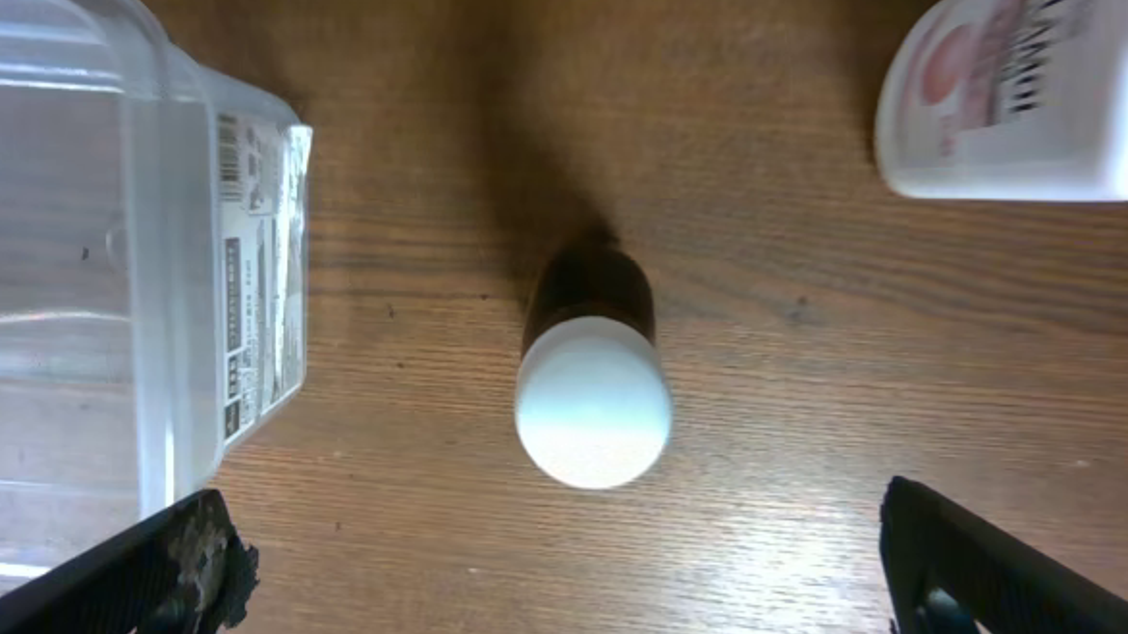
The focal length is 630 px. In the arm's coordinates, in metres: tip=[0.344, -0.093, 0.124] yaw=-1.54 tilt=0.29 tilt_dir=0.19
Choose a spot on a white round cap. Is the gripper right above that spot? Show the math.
White round cap: pixel (596, 407)
Where the gripper would land: (537, 468)
Offset right in the image ≈ 0.010 m
Offset up in the image ≈ 0.013 m
Image right, in the arm's axes = (cos(yaw), sin(yaw)) = (cos(-1.54), sin(-1.54)) = (0.031, -1.000)
Image up, in the arm's axes = (-sin(yaw), cos(yaw)) = (1.000, 0.031)
Move = offset right * image right + offset up * image up = 0.010 * (0.031, -1.000) + 0.013 * (1.000, 0.031) = (0.013, -0.010) m
Goal = tip + move = (0.344, -0.093) + (0.013, -0.010) = (0.357, -0.103) m
Distance to move = sqrt(0.013^2 + (-0.010)^2) = 0.016 m
Lined up (within 0.02 m)? 0.016 < 0.02, so yes
